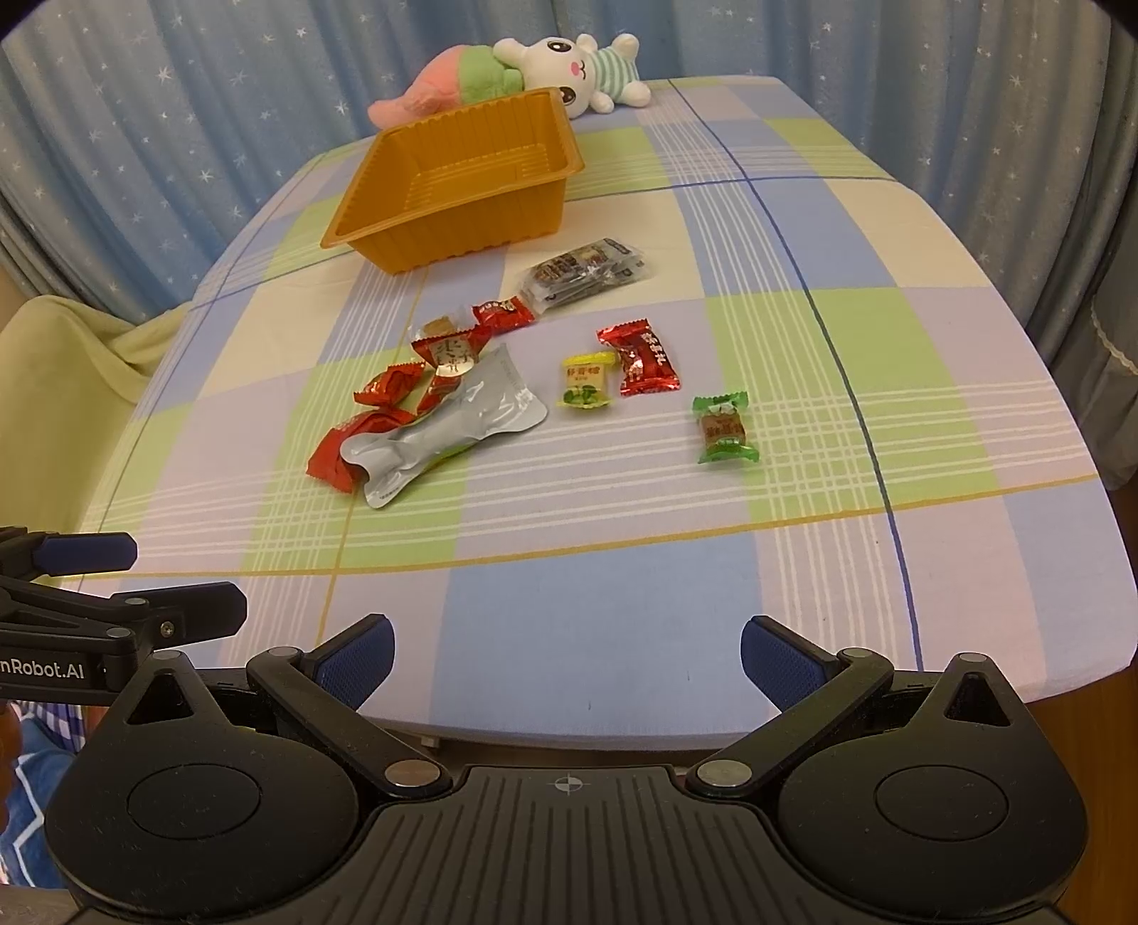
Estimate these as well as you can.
The width of the yellow candy at [586, 380] is 2.5 centimeters.
Out of the green candy at [725, 428] and the empty orange tray at [455, 228], closest to the camera is the green candy.
A straight line from the green candy at [725, 428] to the silver pouch at [455, 426] would be 14.2 centimeters long.
The actual distance between the empty orange tray at [455, 228] and the plush rabbit at [569, 72] is close to 34.3 centimeters.
